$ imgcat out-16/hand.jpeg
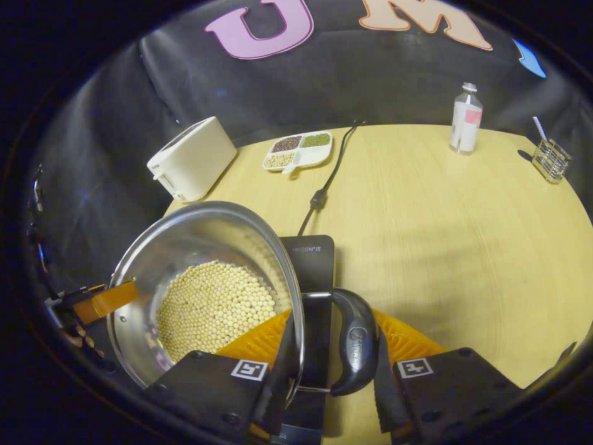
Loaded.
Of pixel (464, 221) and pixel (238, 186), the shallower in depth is pixel (464, 221).
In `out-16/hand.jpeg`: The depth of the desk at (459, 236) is 21.1 cm.
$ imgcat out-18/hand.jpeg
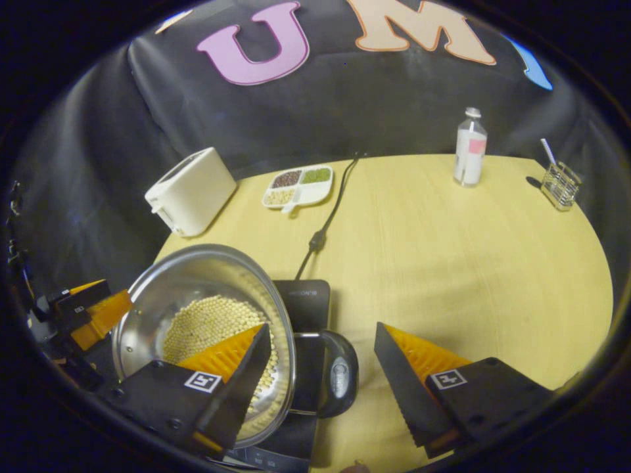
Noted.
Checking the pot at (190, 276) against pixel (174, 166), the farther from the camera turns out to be pixel (174, 166).
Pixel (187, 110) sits 43.2 cm from the camera.
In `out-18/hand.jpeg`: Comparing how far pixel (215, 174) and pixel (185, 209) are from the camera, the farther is pixel (215, 174).
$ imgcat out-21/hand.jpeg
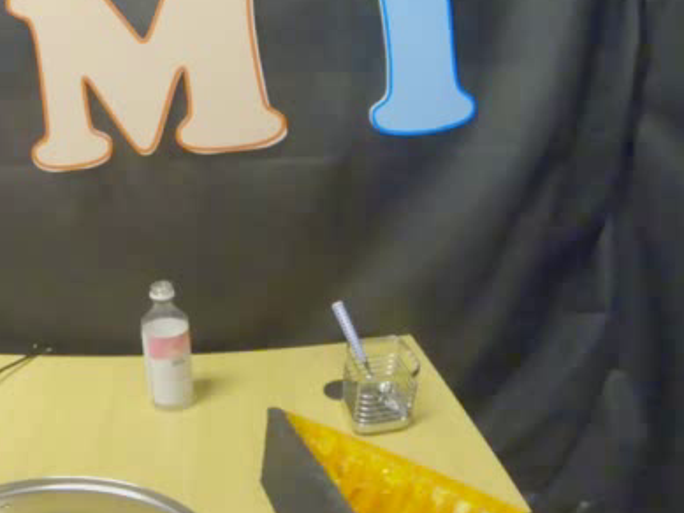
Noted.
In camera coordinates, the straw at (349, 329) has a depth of 71.0 cm.
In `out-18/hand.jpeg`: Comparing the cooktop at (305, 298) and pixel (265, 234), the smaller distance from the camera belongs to the cooktop at (305, 298).
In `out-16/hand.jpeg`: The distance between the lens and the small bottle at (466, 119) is 23.0 cm.
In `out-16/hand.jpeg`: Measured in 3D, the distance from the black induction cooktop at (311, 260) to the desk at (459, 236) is 21.0 cm.
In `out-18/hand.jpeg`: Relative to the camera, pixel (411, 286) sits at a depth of 25.2 cm.
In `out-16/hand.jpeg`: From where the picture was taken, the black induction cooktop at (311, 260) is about 20.6 cm away.
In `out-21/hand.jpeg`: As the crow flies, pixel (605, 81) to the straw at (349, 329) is 62.0 cm.
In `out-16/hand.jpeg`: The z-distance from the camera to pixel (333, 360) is 13.7 cm.
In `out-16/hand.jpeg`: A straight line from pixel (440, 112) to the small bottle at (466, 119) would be 19.7 cm long.
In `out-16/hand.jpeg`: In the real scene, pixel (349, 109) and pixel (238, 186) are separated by 36.6 cm, point to point.
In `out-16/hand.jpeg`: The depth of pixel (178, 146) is 32.6 cm.
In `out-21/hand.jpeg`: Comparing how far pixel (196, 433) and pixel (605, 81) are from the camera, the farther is pixel (605, 81).
